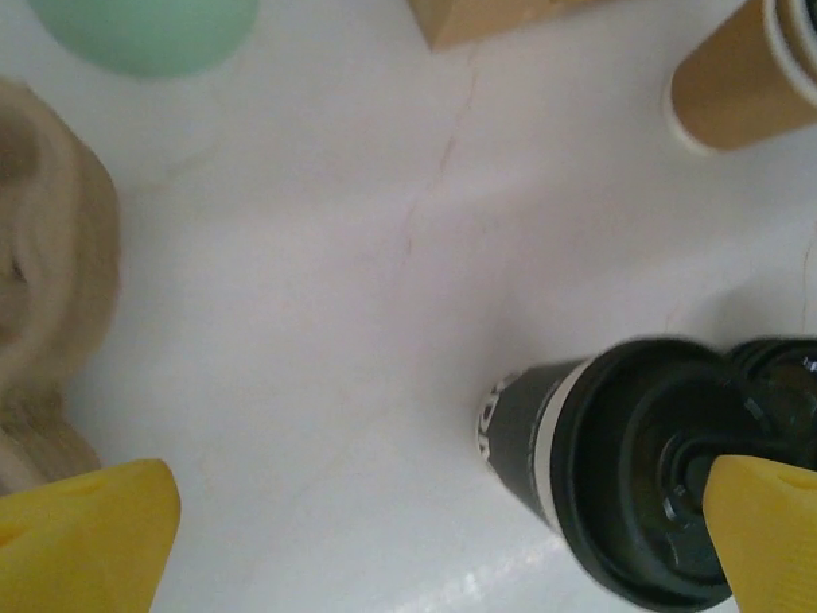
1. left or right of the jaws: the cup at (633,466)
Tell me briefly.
Right.
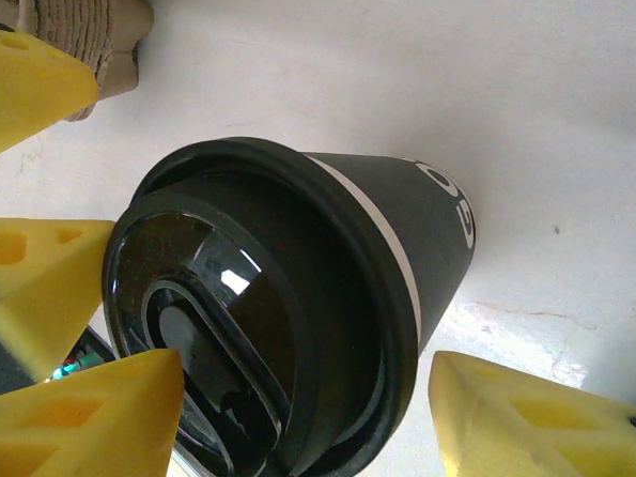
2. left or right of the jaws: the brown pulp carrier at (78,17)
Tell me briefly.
Left.
